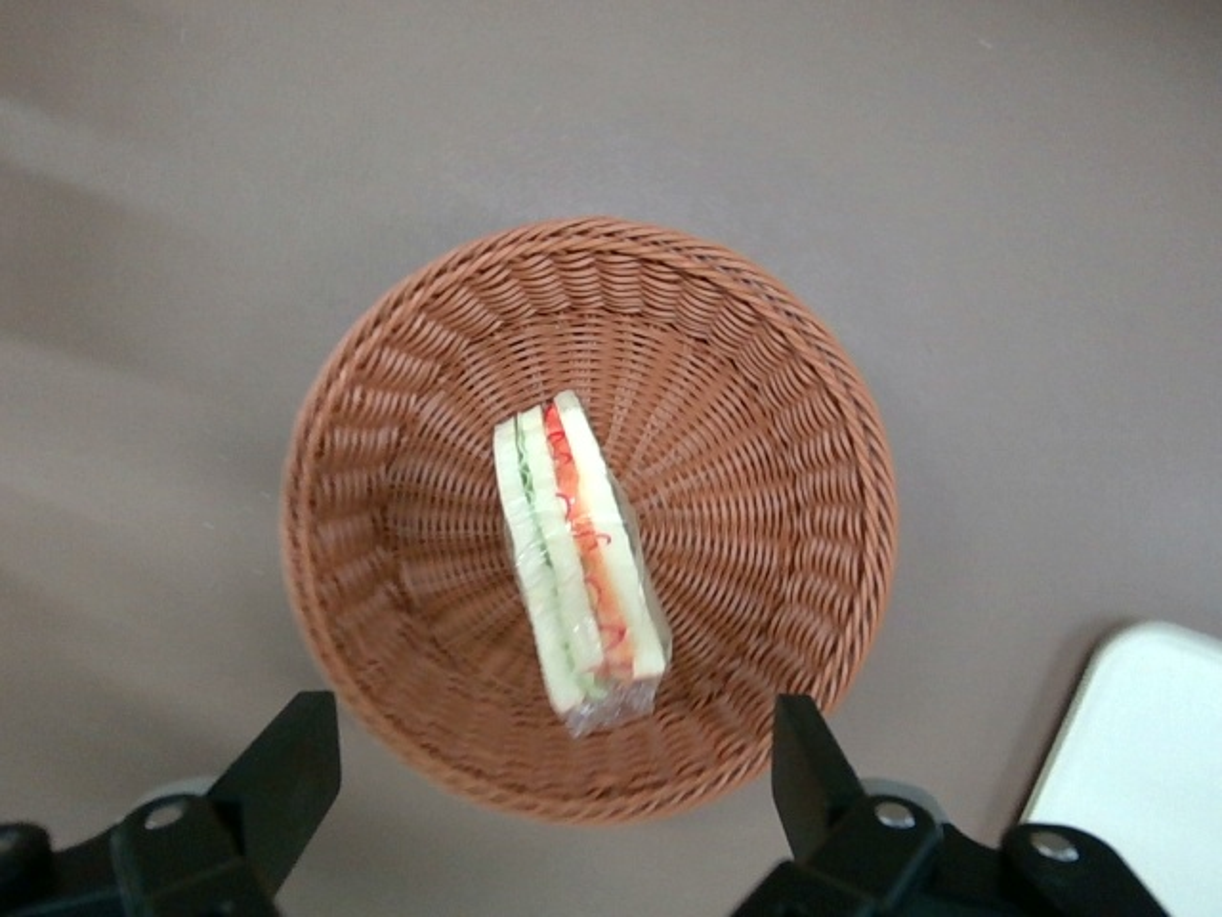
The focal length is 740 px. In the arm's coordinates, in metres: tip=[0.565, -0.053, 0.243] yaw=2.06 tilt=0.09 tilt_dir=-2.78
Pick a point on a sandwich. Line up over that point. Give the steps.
Sandwich: at (575, 564)
Where the gripper would land: (580, 571)
Gap right in the picture ≈ -0.002 m
Gap up in the picture ≈ 0.001 m
Picture right, in the arm's axes = (cos(yaw), sin(yaw)) = (cos(2.06), sin(2.06)) = (-0.470, 0.883)
Picture up, in the arm's axes = (-sin(yaw), cos(yaw)) = (-0.883, -0.470)
Move = gap right × picture right + gap up × picture up = -0.002 × (-0.470, 0.883) + 0.001 × (-0.883, -0.470) = (0.000, -0.002) m
Goal = tip + move = (0.565, -0.053) + (0.000, -0.002) = (0.565, -0.055) m
Length of the move = √(0.000² + (-0.002)²) = 0.002 m
Lined up already (within 0.02 m)? 0.002 < 0.02, so yes
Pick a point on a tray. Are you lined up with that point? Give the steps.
Tray: at (1146, 765)
Where the gripper would land: (580, 571)
Gap right in the picture ≈ 0.319 m
Gap up in the picture ≈ -0.143 m
Picture right, in the arm's axes = (cos(yaw), sin(yaw)) = (cos(2.06), sin(2.06)) = (-0.470, 0.883)
Picture up, in the arm's axes = (-sin(yaw), cos(yaw)) = (-0.883, -0.470)
Move = gap right × picture right + gap up × picture up = 0.319 × (-0.470, 0.883) + (-0.143) × (-0.883, -0.470) = (-0.024, 0.349) m
Goal = tip + move = (0.565, -0.053) + (-0.024, 0.349) = (0.541, 0.296) m
Length of the move = √((-0.024)² + 0.349²) = 0.350 m
Lined up (within 0.02 m)? 0.350 ≥ 0.02, so no
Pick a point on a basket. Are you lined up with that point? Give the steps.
Basket: at (764, 480)
Where the gripper would land: (580, 571)
Gap right in the picture ≈ 0.095 m
Gap up in the picture ≈ 0.027 m
Picture right, in the arm's axes = (cos(yaw), sin(yaw)) = (cos(2.06), sin(2.06)) = (-0.470, 0.883)
Picture up, in the arm's axes = (-sin(yaw), cos(yaw)) = (-0.883, -0.470)
Move = gap right × picture right + gap up × picture up = 0.095 × (-0.470, 0.883) + 0.027 × (-0.883, -0.470) = (-0.068, 0.071) m
Goal = tip + move = (0.565, -0.053) + (-0.068, 0.071) = (0.497, 0.018) m
Length of the move = √((-0.068)² + 0.071²) = 0.098 m
Lined up (within 0.02 m)? 0.098 ≥ 0.02, so no
